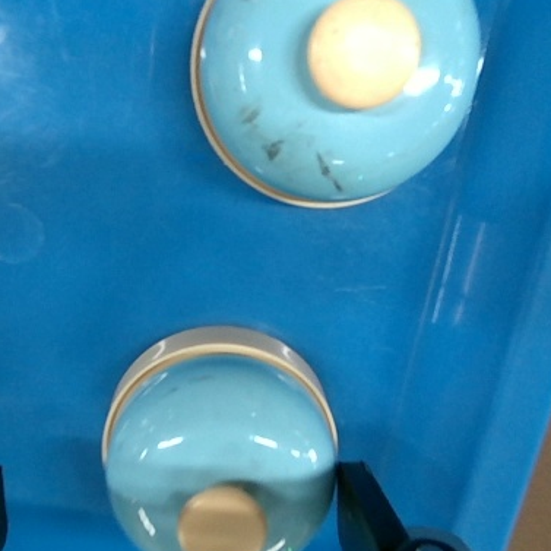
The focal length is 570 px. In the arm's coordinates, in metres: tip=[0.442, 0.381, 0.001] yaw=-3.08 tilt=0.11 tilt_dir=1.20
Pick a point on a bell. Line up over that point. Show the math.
Bell: at (336, 54)
Going straight down, the gripper lands at: (170, 474)
Offset right in the picture ≈ 0.037 m
Offset up in the picture ≈ 0.108 m
Picture right, in the arm's axes = (cos(yaw), sin(yaw)) = (cos(-3.08), sin(-3.08)) = (-0.998, -0.062)
Picture up, in the arm's axes = (-sin(yaw), cos(yaw)) = (0.062, -0.998)
Move = offset right × picture right + offset up × picture up = 0.037 × (-0.998, -0.062) + 0.108 × (0.062, -0.998) = (-0.030, -0.110) m
Target = tip + move = (0.442, 0.381) + (-0.030, -0.110) = (0.412, 0.271) m
Distance to move = √((-0.030)² + (-0.110)²) = 0.114 m
Lined up before the move (within 0.02 m)? 0.114 ≥ 0.02, so no
